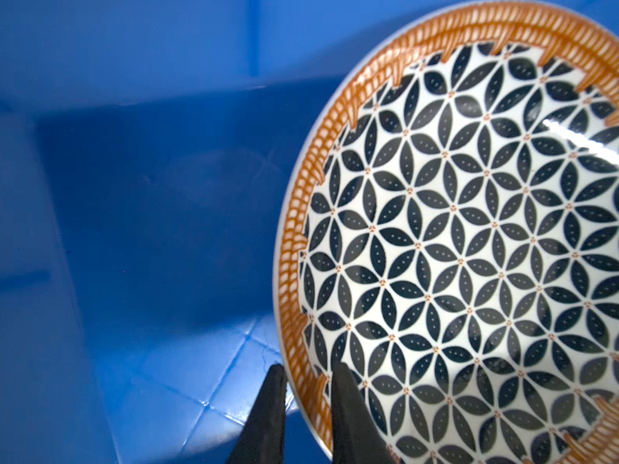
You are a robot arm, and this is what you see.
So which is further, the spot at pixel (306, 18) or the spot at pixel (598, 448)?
The spot at pixel (598, 448).
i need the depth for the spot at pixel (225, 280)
12.2 centimeters.
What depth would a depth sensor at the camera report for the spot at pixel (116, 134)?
10.9 centimeters.
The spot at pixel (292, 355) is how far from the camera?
9.4 centimeters.
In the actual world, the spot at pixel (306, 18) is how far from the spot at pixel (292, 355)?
10.9 centimeters.
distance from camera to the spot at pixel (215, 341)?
12.2 centimeters.
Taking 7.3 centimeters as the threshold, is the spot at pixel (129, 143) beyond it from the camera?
Yes.
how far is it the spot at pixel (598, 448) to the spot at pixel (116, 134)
25.9 centimeters.
